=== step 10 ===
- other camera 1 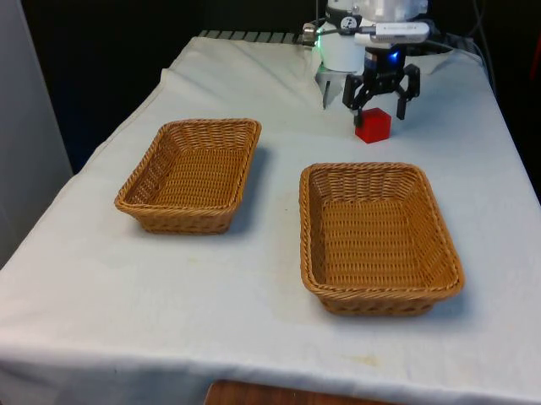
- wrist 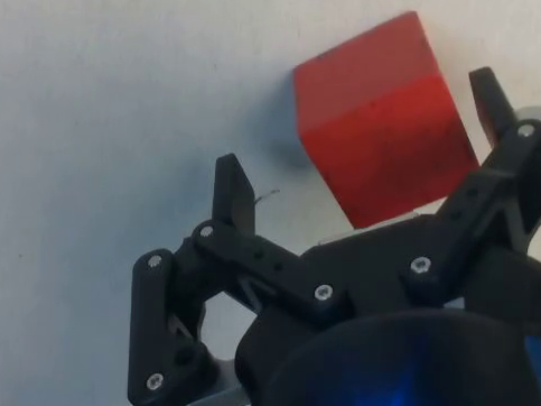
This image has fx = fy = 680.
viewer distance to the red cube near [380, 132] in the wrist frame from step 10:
0.225 m
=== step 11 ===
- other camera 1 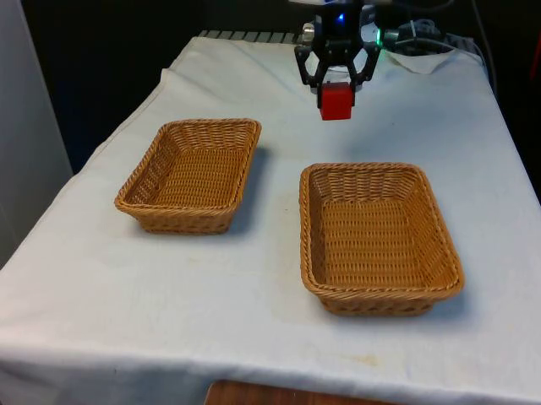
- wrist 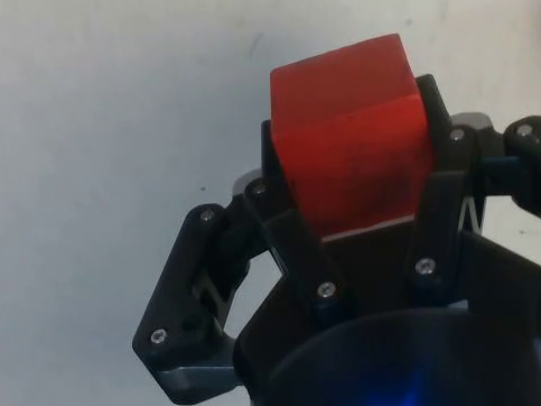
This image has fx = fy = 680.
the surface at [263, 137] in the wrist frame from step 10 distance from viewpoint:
0.287 m
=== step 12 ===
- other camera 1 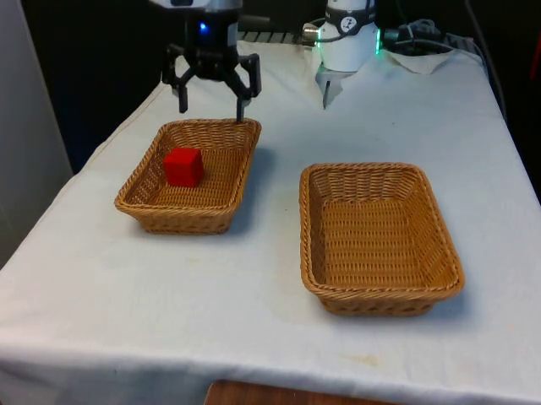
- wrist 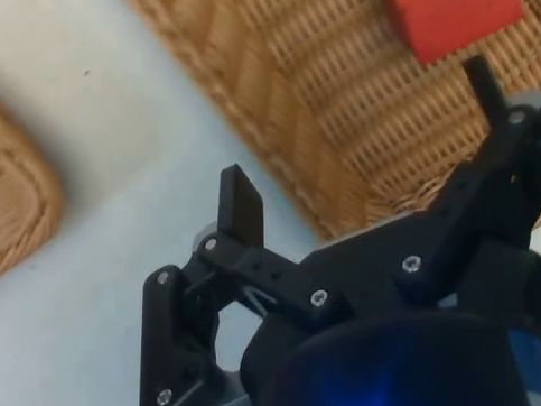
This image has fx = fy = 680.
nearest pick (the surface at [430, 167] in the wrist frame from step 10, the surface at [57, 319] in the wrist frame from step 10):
The surface at [430, 167] in the wrist frame from step 10
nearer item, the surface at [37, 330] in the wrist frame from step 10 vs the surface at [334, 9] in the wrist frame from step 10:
The surface at [334, 9] in the wrist frame from step 10
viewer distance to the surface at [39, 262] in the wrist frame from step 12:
0.453 m
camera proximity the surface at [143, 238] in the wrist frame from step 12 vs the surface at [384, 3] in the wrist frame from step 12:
The surface at [384, 3] in the wrist frame from step 12
